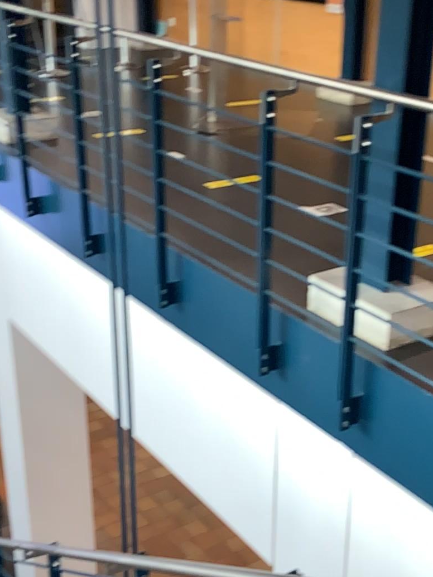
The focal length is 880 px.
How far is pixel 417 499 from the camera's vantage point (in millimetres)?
3162

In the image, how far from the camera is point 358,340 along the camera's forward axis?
129 inches

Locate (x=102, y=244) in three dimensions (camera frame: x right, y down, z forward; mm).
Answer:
(-365, -142, 2894)

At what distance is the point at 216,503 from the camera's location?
14.9 ft

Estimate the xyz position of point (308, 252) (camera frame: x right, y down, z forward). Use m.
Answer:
(0.34, -0.13, 3.28)

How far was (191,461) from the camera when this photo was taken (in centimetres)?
466

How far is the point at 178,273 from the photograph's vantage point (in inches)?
171

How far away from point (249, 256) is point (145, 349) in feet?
4.07

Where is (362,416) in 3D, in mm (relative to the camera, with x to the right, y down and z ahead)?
(553, 483, 3306)

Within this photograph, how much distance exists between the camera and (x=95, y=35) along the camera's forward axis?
263 cm

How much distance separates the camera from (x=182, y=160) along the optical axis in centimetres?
396

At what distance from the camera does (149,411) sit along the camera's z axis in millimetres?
4713

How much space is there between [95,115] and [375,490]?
69.5 inches

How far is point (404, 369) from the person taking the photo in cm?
320
